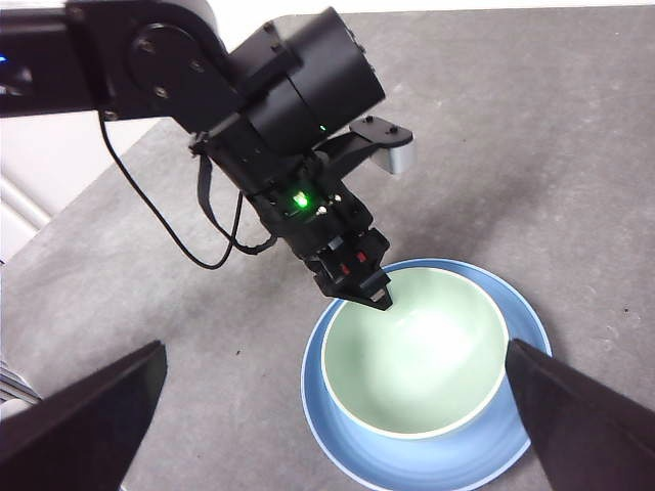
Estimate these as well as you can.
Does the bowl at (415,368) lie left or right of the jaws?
right
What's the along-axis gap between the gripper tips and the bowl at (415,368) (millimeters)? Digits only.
207
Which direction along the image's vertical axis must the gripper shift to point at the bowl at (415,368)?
down
